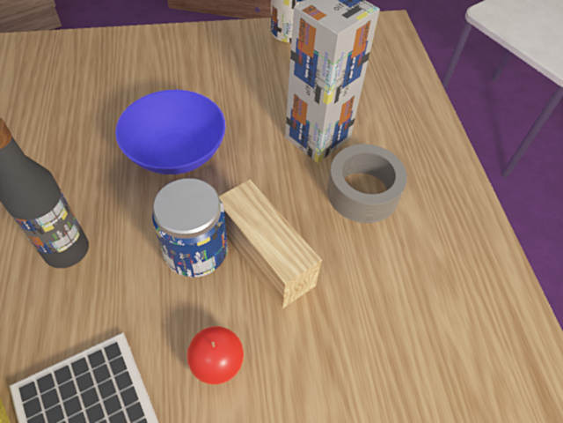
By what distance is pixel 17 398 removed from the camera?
1.760 feet

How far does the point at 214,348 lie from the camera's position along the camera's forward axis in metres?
0.531

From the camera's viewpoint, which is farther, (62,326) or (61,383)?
(62,326)

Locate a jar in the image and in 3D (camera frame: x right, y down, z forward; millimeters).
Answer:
(190, 226), at (-103, 17, 557)

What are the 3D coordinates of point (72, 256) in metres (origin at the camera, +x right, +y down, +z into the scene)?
(-0.268, 0.058, 0.631)

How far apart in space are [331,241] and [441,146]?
0.261m

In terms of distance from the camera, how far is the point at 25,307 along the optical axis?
0.610 m

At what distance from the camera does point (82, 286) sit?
24.75 inches

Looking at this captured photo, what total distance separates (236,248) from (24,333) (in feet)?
0.907

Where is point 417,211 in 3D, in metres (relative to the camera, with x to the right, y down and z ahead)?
(0.198, 0.001, 0.716)

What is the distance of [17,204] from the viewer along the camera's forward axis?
1.723 feet

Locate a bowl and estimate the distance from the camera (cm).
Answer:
(171, 131), 77.8 cm

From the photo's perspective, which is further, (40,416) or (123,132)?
(123,132)

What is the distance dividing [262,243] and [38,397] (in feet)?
0.979

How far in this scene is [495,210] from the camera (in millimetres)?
723

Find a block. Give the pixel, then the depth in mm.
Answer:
(269, 243), 595 mm

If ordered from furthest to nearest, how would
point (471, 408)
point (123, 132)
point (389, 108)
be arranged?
point (389, 108) → point (123, 132) → point (471, 408)

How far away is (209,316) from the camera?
61.3 cm

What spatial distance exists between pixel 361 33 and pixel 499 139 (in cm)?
153.1

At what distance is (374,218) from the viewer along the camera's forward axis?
69.2cm
